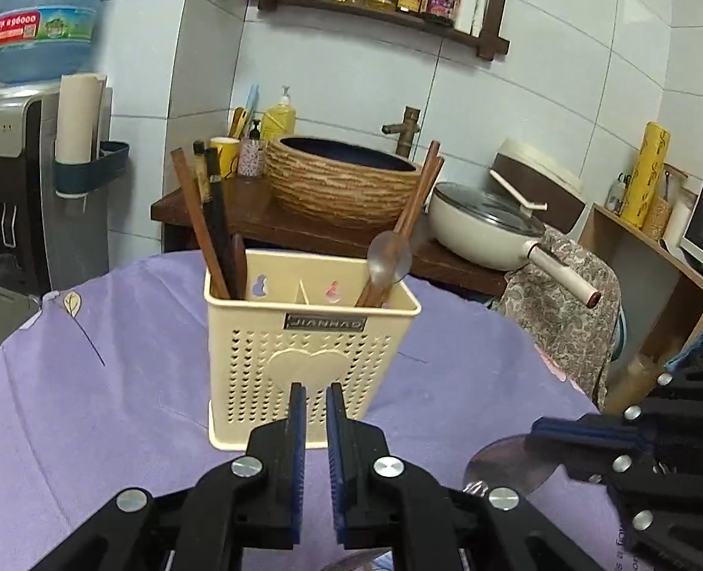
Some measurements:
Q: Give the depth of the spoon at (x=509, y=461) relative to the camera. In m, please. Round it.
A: The camera is 0.16 m from the spoon at (x=509, y=461).
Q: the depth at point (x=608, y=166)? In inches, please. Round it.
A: Somewhere near 42 in.
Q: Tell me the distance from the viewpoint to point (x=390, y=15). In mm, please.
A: That's 832 mm.
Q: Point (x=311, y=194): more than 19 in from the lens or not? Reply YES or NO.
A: YES.
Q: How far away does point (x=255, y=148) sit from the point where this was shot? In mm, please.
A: Estimated at 956 mm.
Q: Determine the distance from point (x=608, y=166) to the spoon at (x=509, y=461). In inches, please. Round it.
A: Straight line: 53 in.
